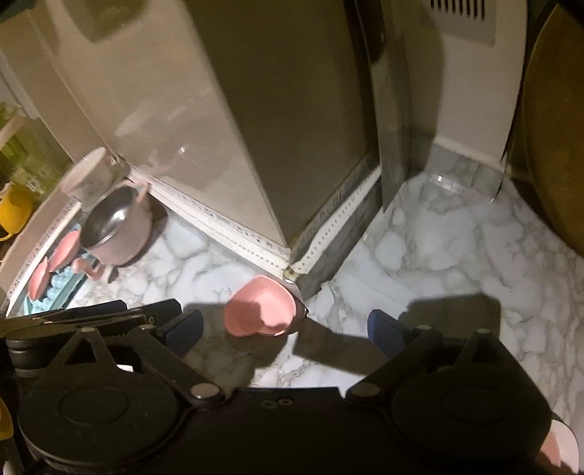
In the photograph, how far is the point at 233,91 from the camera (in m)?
0.12

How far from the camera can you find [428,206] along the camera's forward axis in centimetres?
30.9

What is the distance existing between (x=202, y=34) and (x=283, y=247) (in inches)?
6.95

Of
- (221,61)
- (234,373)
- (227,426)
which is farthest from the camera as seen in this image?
(234,373)

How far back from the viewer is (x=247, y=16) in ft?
0.33

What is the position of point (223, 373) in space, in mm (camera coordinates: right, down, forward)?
(-65, 131, 258)

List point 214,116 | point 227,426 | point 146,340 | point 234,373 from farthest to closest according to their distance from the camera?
point 234,373 > point 214,116 > point 146,340 > point 227,426

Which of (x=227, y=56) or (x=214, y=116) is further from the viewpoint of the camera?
(x=214, y=116)

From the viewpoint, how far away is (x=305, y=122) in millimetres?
175

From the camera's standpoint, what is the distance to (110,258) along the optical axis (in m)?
0.35

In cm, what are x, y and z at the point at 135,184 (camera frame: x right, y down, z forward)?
(-24.5, -10.4, 38.7)

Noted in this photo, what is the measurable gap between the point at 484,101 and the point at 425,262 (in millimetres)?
201

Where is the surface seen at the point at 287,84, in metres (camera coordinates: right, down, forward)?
(0.001, -0.101, 0.146)

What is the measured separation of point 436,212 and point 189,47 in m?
0.32

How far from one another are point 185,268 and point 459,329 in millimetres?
337

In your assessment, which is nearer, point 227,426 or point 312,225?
point 227,426

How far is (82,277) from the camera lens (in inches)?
15.32

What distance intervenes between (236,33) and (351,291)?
0.25m

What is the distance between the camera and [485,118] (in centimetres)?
22.3

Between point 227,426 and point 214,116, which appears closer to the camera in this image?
point 227,426

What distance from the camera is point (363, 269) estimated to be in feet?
0.94

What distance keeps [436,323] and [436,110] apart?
248mm

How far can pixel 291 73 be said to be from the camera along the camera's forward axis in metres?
0.14
